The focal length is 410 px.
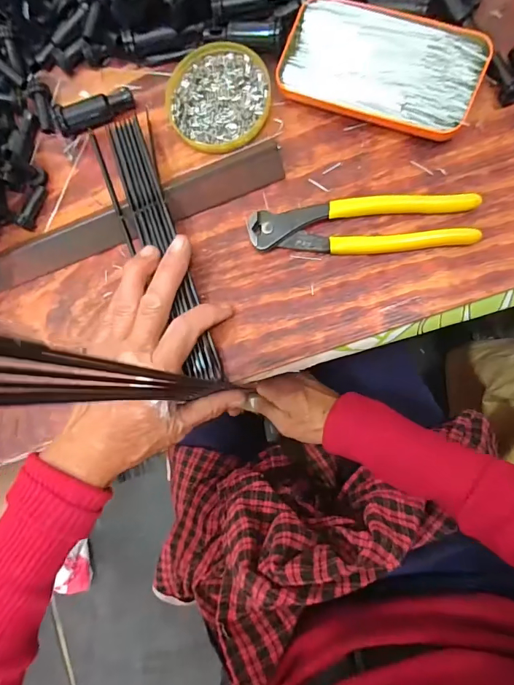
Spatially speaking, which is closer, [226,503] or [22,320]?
[22,320]

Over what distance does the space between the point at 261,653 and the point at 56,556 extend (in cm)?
20.7

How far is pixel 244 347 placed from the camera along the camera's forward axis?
32.5cm

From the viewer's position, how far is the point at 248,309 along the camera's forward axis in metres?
0.326

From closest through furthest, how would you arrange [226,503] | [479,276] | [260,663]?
[479,276]
[260,663]
[226,503]

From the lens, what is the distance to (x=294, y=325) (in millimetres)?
320

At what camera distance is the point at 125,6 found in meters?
0.341

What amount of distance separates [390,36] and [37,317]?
357 mm

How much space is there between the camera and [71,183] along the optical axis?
0.368 m

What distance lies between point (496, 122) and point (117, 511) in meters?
1.167

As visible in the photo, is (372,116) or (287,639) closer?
(372,116)

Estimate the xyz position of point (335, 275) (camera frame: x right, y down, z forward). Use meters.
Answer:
(0.060, -0.051, 0.320)

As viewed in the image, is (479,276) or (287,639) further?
(287,639)

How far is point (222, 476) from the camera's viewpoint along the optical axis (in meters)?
0.501

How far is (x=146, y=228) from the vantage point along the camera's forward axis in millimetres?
329

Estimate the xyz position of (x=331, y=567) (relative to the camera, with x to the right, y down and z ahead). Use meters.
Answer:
(0.059, 0.179, 0.315)

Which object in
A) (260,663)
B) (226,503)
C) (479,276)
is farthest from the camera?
(226,503)

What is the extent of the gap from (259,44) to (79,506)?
1.215 ft

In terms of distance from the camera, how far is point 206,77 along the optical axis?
1.148ft

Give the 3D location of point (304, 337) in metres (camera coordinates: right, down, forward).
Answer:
(0.037, -0.004, 0.319)

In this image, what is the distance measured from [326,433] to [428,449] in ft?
0.300

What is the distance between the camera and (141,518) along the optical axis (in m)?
1.116

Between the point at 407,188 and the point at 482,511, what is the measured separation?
0.259m
